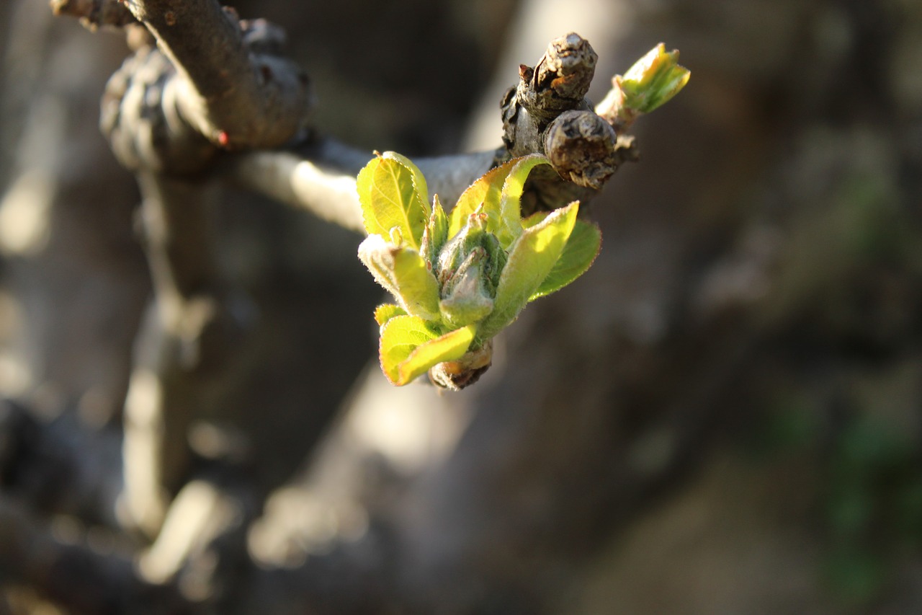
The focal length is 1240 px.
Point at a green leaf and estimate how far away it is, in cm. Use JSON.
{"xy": [529, 268], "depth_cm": 17.6}
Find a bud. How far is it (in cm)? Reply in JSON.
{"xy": [644, 87], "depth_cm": 19.6}
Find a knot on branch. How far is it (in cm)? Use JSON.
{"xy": [562, 127], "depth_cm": 18.2}
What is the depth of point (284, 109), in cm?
23.8
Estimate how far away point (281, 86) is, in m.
0.237
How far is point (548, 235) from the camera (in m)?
0.174
